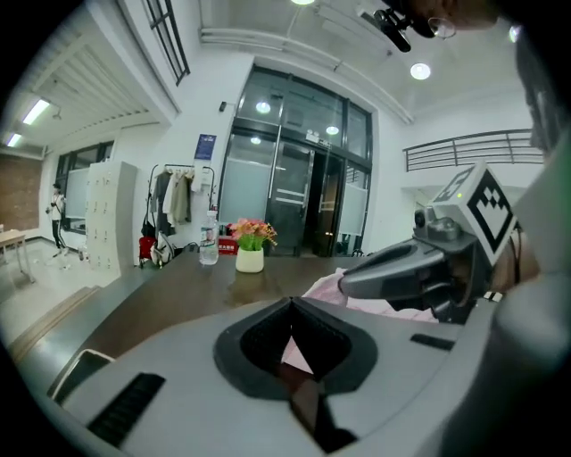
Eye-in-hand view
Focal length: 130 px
* **more remote of the point at (263, 280) and the point at (347, 202):** point at (347, 202)
* **more remote of the point at (259, 164) and the point at (401, 215):** point at (401, 215)
* **more remote of the point at (203, 127) and the point at (393, 169):** point at (393, 169)
* **depth to the point at (321, 176) (feet):** 10
* **the point at (393, 169) distance from the point at (203, 127) (feet):** 15
